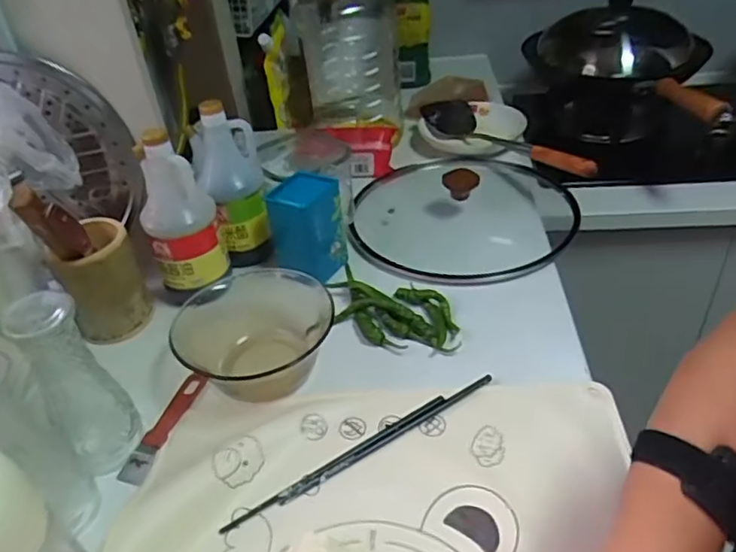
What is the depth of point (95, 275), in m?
0.650
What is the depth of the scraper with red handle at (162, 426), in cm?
59.5
